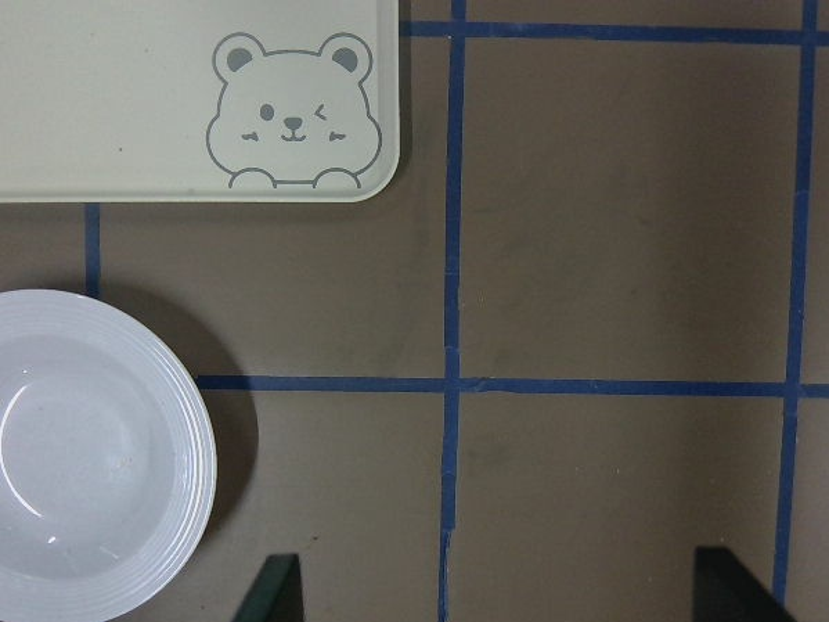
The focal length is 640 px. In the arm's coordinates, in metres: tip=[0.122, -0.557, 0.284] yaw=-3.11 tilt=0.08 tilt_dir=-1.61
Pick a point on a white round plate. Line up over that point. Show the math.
White round plate: at (108, 446)
Going straight down, the gripper lands at: (463, 412)
Error right in the image: about -0.240 m
Error up in the image: about -0.019 m
Image right, in the arm's axes = (cos(yaw), sin(yaw)) = (cos(-3.11), sin(-3.11)) = (-1.000, -0.032)
Image up, in the arm's axes = (-sin(yaw), cos(yaw)) = (0.032, -1.000)
Move = error right * image right + error up * image up = -0.240 * (-1.000, -0.032) + (-0.019) * (0.032, -1.000) = (0.239, 0.027) m
Target = tip + move = (0.122, -0.557) + (0.239, 0.027) = (0.361, -0.530) m
Distance to move = sqrt(0.239^2 + 0.027^2) = 0.241 m
Already lined up (within 0.02 m)? 0.241 >= 0.02, so no
